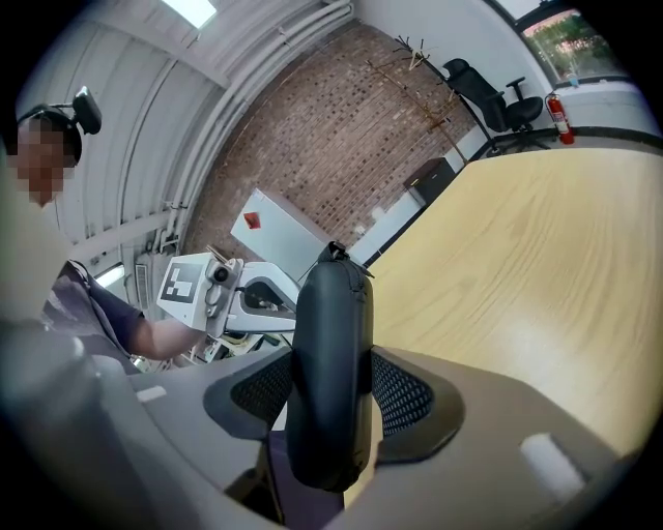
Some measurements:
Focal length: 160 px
> Tell me which of the case at <328, 373> and the spot at pixel <300, 164> sits nearer to the lens. Answer in a sentence.
Weighing the case at <328, 373> against the spot at pixel <300, 164> for camera distance, the nearer is the case at <328, 373>.
> Is the spot at pixel <357, 312> less than 3.9 cm from the camera? Return a boolean.
false
> Where along the depth axis is the spot at pixel <223, 260>, counting from the camera? Answer in a sentence.
Along the camera's viewing axis, the spot at pixel <223, 260> is 207.2 cm out.
> Guess how far the spot at pixel <278, 398> is from the lens. Answer in a sentence.
Seen from the camera, the spot at pixel <278, 398> lies at a depth of 7.3 cm.
> From where the camera sits, does the spot at pixel <333, 316> lie nearer than the spot at pixel <228, 230>? Return a boolean.
true
> How far does the camera sit from the spot at pixel <297, 202>? Answer in a sentence.
From where the picture was taken, the spot at pixel <297, 202> is about 180.2 cm away.
> How far is the spot at pixel <333, 316> from the case at <328, 373>? Answer in a sentence.
Taking depth into account, the spot at pixel <333, 316> and the case at <328, 373> are 3.2 cm apart.
